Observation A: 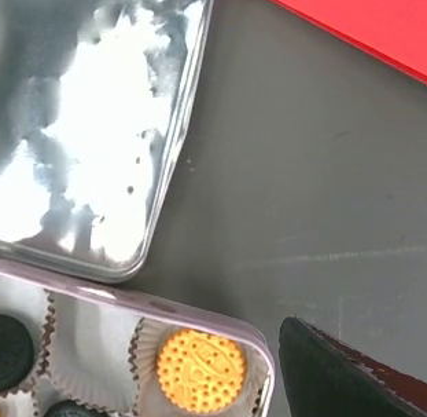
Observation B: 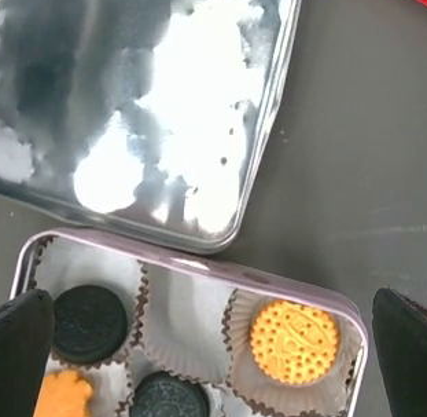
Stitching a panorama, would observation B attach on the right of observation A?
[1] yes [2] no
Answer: 2
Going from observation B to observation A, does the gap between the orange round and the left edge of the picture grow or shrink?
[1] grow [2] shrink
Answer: 2
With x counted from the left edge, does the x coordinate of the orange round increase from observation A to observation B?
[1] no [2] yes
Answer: 2
